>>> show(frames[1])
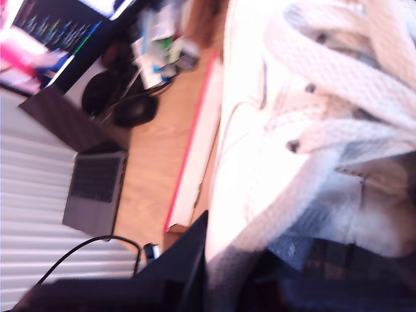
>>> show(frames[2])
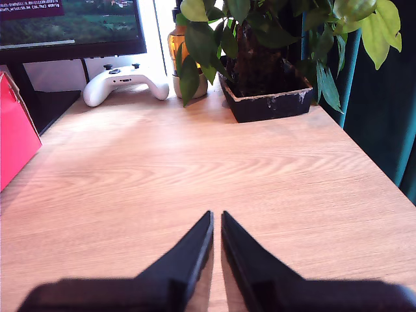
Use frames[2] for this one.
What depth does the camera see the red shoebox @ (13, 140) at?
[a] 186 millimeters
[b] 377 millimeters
[b] 377 millimeters

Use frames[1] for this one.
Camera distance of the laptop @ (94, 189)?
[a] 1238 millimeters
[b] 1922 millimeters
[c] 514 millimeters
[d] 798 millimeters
[d] 798 millimeters

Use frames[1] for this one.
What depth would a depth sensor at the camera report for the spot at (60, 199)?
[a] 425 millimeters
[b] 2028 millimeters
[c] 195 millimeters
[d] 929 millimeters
[d] 929 millimeters

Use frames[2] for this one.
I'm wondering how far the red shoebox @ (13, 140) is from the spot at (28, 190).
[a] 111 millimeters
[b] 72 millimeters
[b] 72 millimeters

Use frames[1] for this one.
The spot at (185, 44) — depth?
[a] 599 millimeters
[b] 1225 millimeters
[a] 599 millimeters

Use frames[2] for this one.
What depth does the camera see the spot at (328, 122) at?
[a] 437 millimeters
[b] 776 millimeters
[a] 437 millimeters

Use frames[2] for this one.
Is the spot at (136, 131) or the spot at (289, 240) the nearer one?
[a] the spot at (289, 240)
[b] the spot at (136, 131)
[a] the spot at (289, 240)

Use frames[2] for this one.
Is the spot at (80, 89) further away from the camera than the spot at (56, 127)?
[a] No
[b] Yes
[b] Yes

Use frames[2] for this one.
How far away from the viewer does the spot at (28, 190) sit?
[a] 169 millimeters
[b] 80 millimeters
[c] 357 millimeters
[c] 357 millimeters

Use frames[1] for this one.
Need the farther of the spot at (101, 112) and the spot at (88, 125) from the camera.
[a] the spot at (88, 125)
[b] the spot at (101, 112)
[b] the spot at (101, 112)

